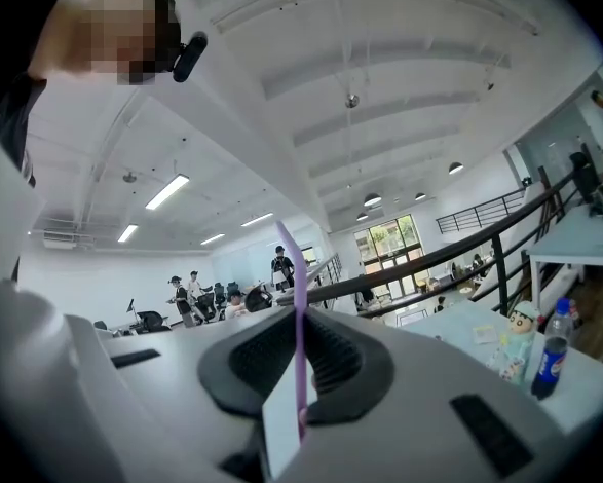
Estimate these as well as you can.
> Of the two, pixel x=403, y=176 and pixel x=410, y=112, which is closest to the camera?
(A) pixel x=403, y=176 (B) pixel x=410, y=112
B
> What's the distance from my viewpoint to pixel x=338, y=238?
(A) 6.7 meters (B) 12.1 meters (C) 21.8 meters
A
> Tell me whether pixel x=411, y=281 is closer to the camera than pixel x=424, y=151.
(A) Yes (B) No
B
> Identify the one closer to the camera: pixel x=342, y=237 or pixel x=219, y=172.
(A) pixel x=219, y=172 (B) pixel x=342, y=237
A
